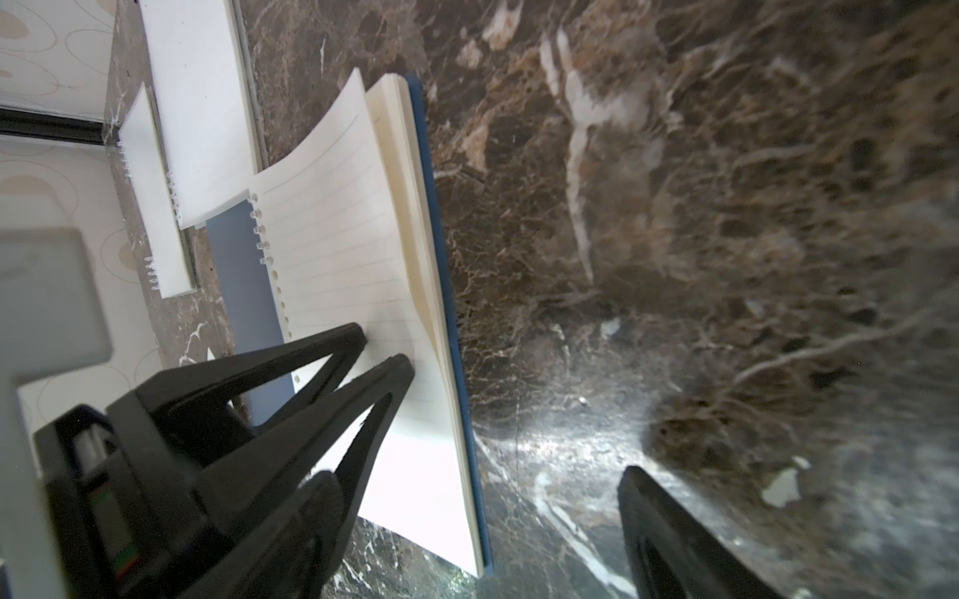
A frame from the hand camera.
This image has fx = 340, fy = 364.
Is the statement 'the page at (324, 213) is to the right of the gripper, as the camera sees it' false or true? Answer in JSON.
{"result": "false"}
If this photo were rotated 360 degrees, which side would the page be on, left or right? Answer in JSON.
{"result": "left"}
